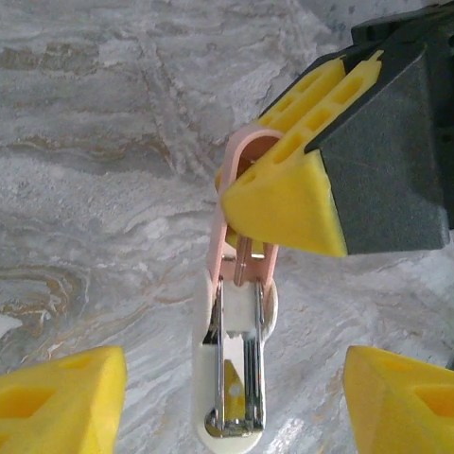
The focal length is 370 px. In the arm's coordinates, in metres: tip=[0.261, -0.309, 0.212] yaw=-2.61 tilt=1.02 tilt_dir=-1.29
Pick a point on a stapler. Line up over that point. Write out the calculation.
Stapler: at (235, 378)
Spot straight below the gripper: (186, 388)
Error right in the picture ≈ 0.015 m
Error up in the picture ≈ 0.003 m
Picture right, in the arm's axes = (cos(yaw), sin(yaw)) = (cos(-2.61), sin(-2.61)) = (-0.862, -0.507)
Picture up, in the arm's axes = (-sin(yaw), cos(yaw)) = (0.507, -0.862)
Move = error right × picture right + error up × picture up = 0.015 × (-0.862, -0.507) + 0.003 × (0.507, -0.862) = (-0.011, -0.010) m
Target = tip + move = (0.261, -0.309) + (-0.011, -0.010) = (0.250, -0.319) m
Distance to move = √((-0.011)² + (-0.010)²) = 0.015 m
Lined up to begin with (within 0.02 m)? 0.015 < 0.02, so yes
